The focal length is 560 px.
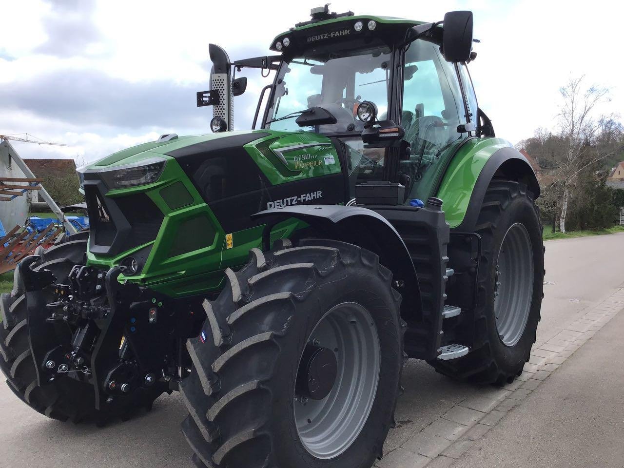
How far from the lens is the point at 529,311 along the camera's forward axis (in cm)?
478

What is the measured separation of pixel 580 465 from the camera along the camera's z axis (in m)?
3.15

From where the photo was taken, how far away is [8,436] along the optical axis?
11.6 feet

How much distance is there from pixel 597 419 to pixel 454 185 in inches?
73.5

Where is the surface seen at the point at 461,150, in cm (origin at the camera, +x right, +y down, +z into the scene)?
(116, -65, 432)

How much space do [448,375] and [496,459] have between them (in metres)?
1.14

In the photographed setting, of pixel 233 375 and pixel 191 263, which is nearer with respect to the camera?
pixel 233 375

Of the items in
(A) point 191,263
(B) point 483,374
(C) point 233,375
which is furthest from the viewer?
(B) point 483,374

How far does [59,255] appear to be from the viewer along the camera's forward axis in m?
3.59

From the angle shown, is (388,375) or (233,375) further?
(388,375)

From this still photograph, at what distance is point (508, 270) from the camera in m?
4.81

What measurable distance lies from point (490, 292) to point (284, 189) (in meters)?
1.71

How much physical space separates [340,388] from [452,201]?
1.62 meters

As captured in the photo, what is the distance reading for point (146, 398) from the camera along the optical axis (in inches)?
152

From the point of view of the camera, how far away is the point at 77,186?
57.4 ft

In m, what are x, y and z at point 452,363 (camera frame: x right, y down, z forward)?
(1.05, 0.97, 4.18)

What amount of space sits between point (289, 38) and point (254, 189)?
5.15ft

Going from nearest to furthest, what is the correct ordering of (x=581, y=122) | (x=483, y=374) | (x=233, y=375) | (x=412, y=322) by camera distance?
1. (x=233, y=375)
2. (x=412, y=322)
3. (x=483, y=374)
4. (x=581, y=122)

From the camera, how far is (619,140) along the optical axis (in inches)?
1672

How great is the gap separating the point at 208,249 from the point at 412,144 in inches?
68.5

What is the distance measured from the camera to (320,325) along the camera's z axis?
2.98 meters

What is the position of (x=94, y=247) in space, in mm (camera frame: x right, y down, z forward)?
(-1192, 76, 3059)

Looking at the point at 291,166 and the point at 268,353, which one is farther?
the point at 291,166
